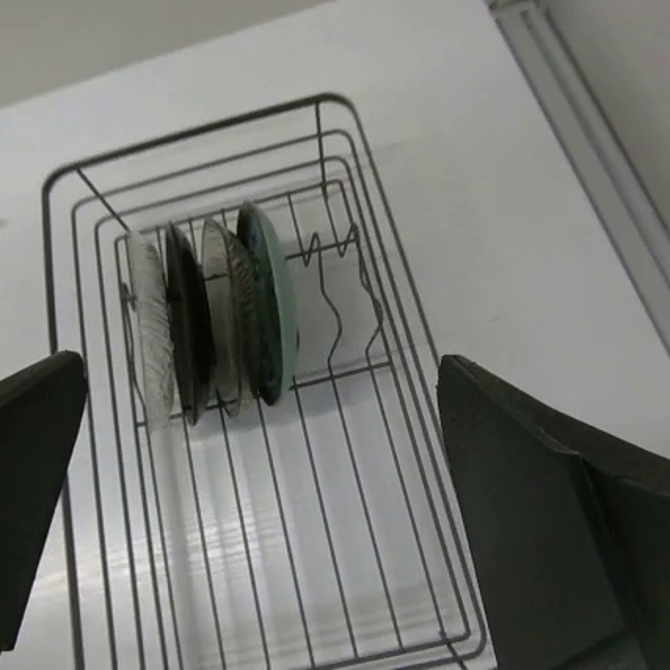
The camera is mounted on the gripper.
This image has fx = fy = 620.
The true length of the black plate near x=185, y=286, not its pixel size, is 13 cm.
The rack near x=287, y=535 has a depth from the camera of 46 cm.
